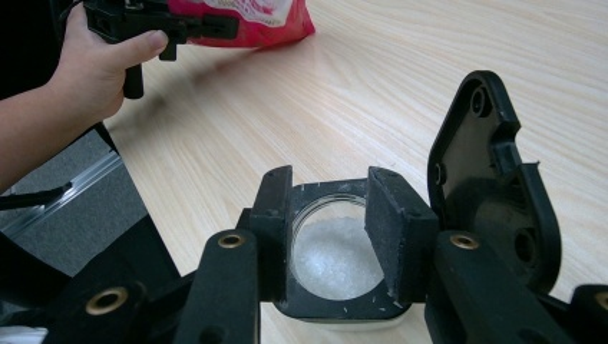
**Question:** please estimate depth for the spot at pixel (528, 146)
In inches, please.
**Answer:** approximately 10 inches

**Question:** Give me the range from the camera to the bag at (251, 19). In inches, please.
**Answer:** approximately 13 inches

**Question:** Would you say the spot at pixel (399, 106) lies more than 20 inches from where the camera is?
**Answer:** nope

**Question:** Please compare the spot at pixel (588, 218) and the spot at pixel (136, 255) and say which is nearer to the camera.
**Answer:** the spot at pixel (588, 218)

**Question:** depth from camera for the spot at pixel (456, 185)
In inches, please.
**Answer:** approximately 5 inches

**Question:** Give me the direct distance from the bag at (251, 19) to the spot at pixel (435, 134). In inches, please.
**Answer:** approximately 9 inches

